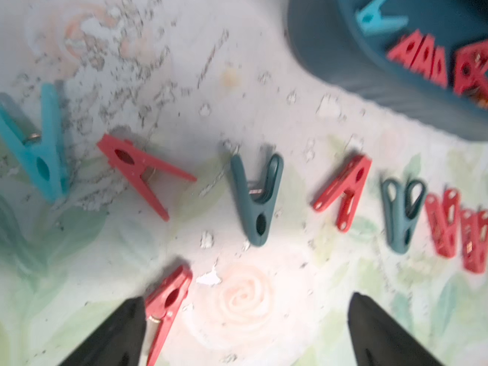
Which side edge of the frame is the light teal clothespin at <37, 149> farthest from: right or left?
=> right
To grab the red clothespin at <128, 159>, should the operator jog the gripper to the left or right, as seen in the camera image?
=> left
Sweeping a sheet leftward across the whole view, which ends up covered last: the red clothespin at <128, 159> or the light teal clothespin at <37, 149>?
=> the light teal clothespin
